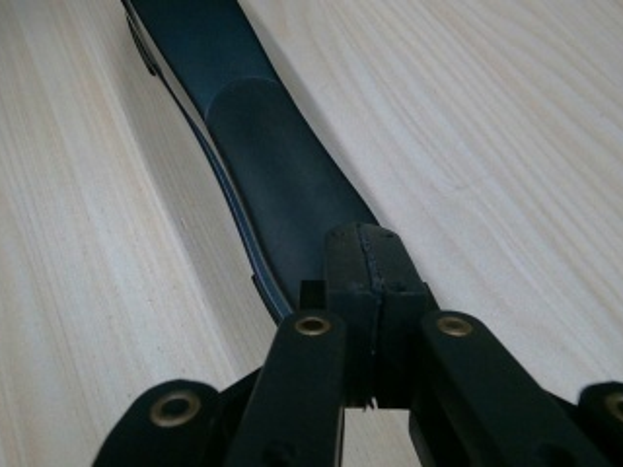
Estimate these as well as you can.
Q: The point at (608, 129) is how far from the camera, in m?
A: It's 0.209 metres away.
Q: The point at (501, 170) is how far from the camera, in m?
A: It's 0.204 metres away.
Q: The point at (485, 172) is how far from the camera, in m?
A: It's 0.204 metres away.
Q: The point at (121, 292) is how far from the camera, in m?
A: It's 0.193 metres away.
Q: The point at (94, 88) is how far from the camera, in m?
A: It's 0.233 metres away.
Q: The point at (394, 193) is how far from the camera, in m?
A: It's 0.203 metres away.
